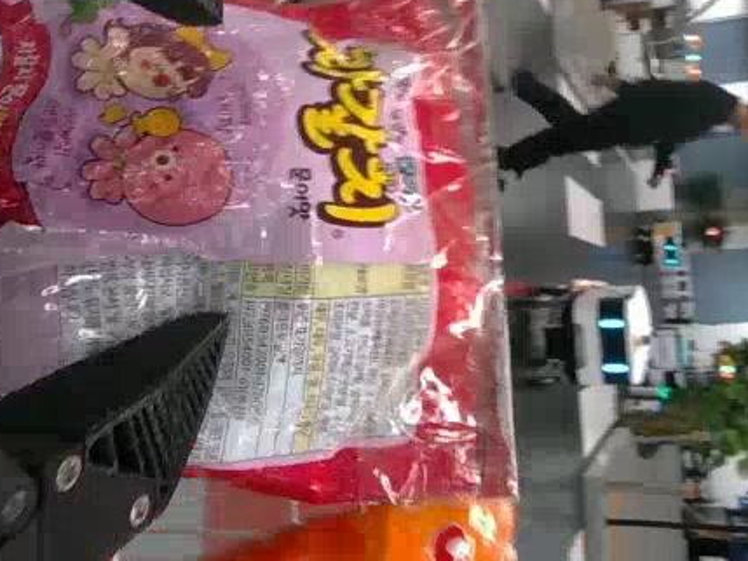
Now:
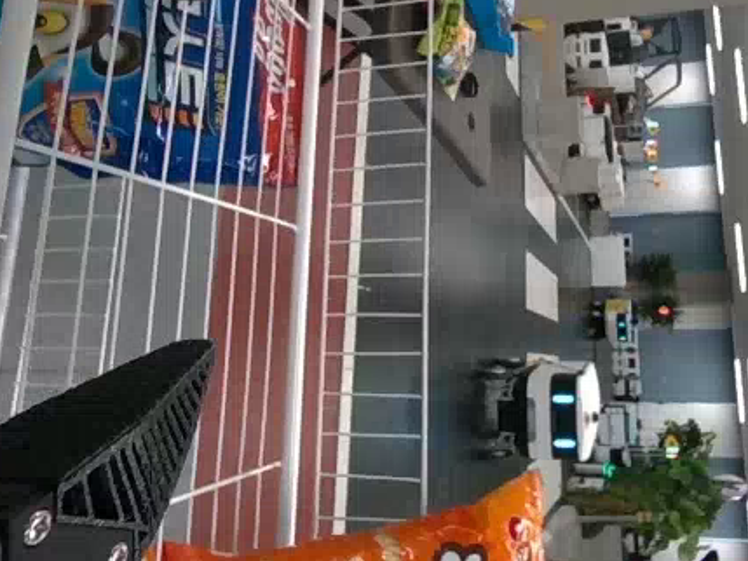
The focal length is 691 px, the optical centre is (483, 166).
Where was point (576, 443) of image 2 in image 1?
[627, 367]
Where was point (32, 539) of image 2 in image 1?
on the gripper
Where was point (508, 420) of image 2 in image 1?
[556, 347]
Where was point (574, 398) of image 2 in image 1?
[622, 322]
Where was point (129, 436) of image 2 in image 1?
on the gripper
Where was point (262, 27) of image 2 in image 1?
out of view
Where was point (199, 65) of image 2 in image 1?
out of view
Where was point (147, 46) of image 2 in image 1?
out of view
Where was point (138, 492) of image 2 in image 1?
on the gripper
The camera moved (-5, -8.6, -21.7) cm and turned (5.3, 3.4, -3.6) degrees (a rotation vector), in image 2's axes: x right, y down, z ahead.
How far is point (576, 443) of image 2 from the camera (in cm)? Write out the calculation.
Same point in image 1: (627, 367)
Lens distortion: small
With the camera's turn undone = (627, 367) rotated by (-5.3, -3.4, 3.6) degrees = (573, 444)
Disparity in x = 573 − 576 = -3 px, too small to triangulate
Estimated depth ≈ 399.5 cm
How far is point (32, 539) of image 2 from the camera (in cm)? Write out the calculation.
Same point in image 1: it moves with the camera, so can't triangulate
Estimated depth ≈ 9.3 cm
